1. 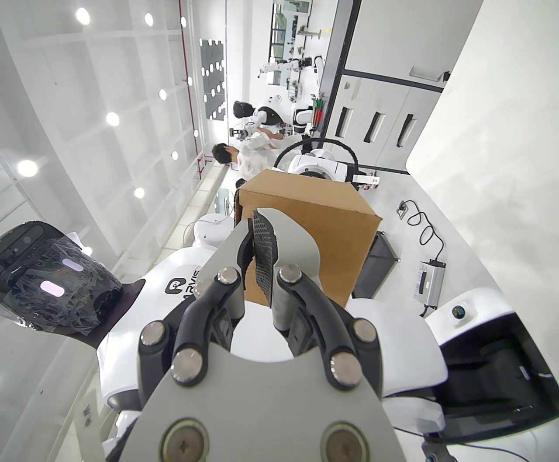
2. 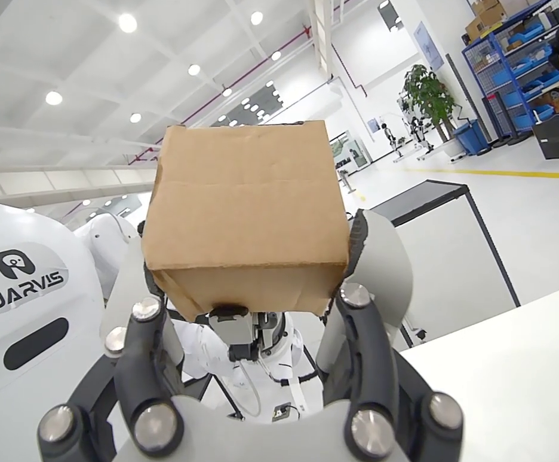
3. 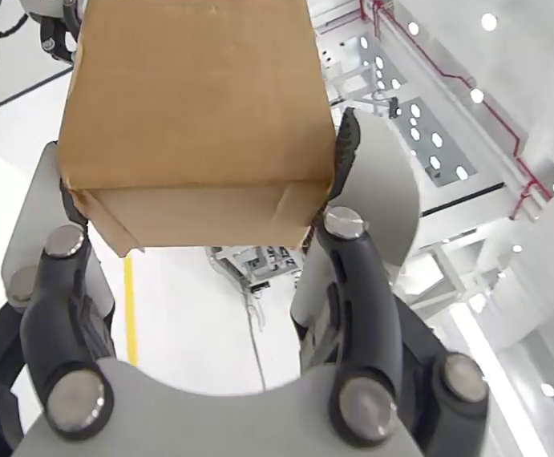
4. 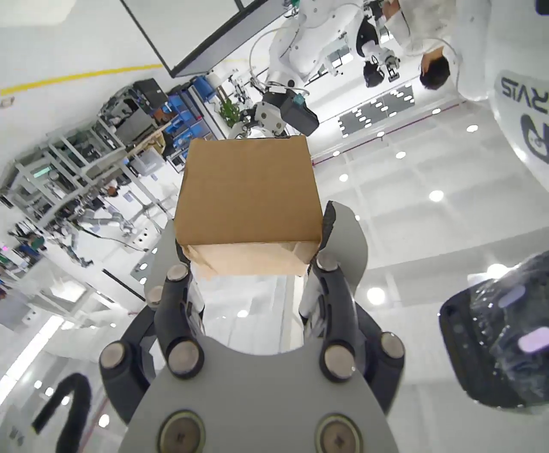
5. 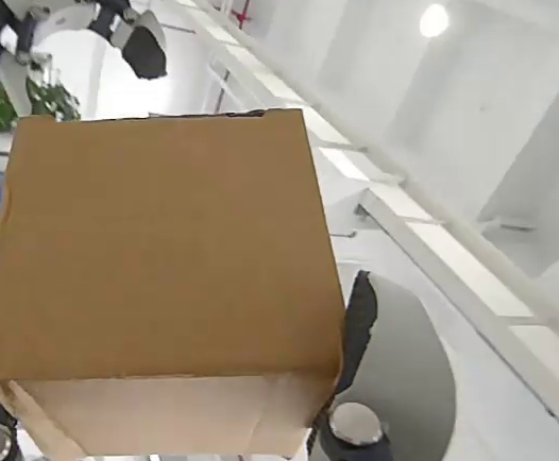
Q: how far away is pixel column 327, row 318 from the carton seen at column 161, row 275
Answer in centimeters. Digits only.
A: 3.6
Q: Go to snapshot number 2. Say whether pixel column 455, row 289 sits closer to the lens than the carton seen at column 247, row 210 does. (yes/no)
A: No
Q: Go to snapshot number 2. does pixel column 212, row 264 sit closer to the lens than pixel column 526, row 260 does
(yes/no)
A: Yes
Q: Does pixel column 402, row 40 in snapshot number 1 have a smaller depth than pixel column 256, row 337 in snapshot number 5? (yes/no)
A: No
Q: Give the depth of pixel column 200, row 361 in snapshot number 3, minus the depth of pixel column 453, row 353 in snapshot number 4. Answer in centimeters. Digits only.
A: 280.4
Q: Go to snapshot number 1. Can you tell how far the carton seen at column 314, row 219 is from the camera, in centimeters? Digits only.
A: 12.4
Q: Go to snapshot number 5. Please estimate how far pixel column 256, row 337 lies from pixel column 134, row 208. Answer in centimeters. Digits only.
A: 4.1
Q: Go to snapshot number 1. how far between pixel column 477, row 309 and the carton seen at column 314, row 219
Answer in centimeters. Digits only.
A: 94.3
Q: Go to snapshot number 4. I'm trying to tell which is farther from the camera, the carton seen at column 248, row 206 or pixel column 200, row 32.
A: pixel column 200, row 32
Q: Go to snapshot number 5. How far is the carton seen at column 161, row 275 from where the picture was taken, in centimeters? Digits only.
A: 10.6
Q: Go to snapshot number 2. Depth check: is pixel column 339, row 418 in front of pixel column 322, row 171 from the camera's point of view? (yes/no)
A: Yes
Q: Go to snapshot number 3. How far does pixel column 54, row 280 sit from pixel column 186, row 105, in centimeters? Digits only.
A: 5.3
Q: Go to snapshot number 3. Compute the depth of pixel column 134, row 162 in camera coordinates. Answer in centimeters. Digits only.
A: 9.5
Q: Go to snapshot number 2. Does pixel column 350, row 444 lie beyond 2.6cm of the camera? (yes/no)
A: Yes
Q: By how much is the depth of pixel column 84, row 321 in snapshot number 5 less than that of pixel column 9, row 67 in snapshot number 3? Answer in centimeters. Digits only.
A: 77.9
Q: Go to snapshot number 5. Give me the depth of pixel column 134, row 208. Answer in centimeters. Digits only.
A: 11.5
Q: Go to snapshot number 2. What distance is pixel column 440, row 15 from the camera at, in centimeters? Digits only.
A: 400.9
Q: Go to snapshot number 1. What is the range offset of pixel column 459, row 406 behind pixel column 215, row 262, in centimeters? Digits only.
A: 46.6
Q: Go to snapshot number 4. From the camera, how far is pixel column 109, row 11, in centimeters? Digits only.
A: 149.6
